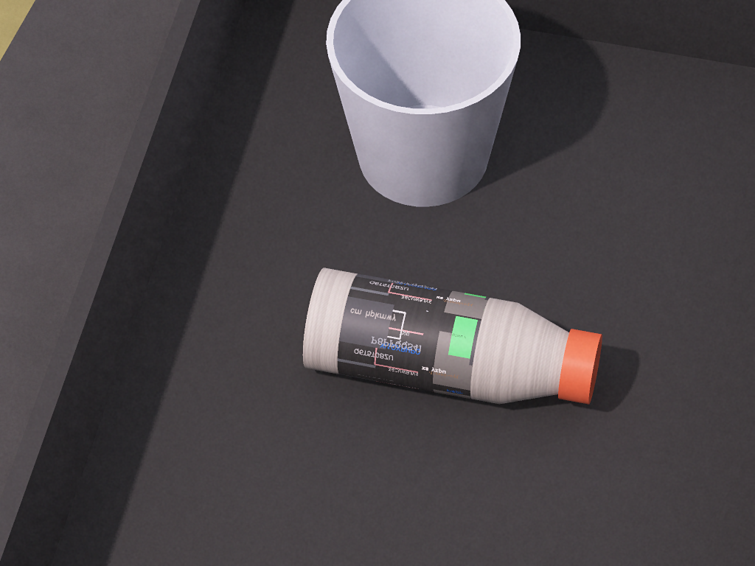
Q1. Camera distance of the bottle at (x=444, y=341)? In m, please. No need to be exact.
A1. 1.2 m

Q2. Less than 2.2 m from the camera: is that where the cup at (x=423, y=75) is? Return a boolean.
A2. True

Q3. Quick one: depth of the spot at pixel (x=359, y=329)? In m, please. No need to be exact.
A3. 1.2 m

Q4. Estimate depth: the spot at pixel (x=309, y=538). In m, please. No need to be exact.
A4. 1.2 m

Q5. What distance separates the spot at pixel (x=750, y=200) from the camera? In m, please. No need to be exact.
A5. 1.3 m

